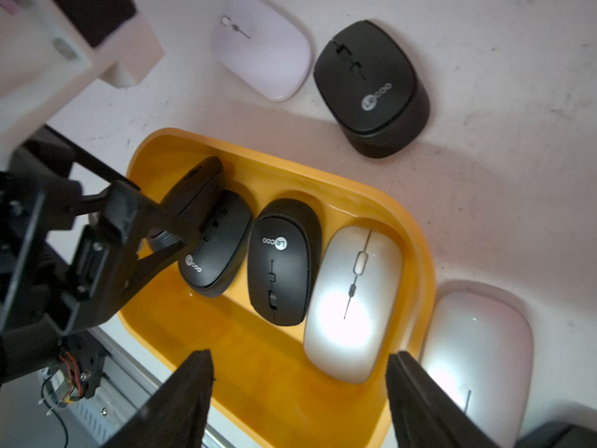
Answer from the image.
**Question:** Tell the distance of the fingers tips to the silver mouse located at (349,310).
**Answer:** The silver mouse located at (349,310) is 8.8 centimetres away.

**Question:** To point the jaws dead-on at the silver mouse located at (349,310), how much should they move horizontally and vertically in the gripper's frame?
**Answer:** To line the gripper up with the silver mouse located at (349,310) in its own frame, it should move 3.0 centimetres to the right and 4.3 centimetres down.

